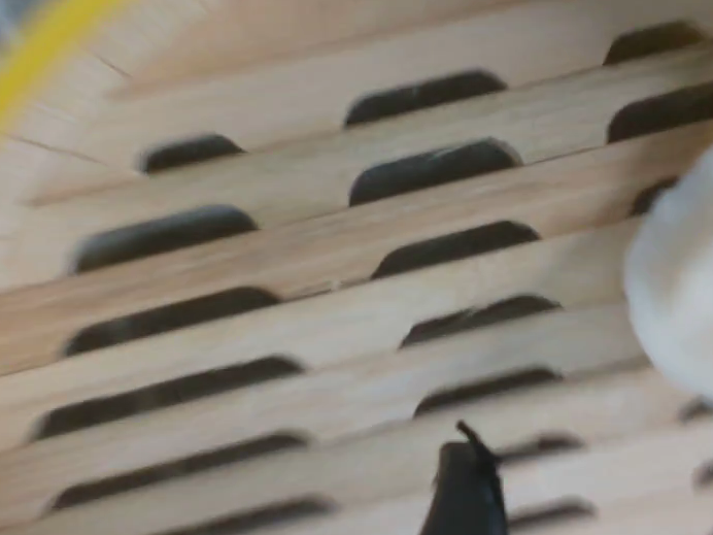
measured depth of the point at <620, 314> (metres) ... 0.182
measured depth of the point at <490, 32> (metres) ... 0.179
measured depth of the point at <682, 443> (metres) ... 0.183
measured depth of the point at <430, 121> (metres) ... 0.180
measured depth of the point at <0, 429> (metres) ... 0.179
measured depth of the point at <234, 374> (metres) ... 0.182
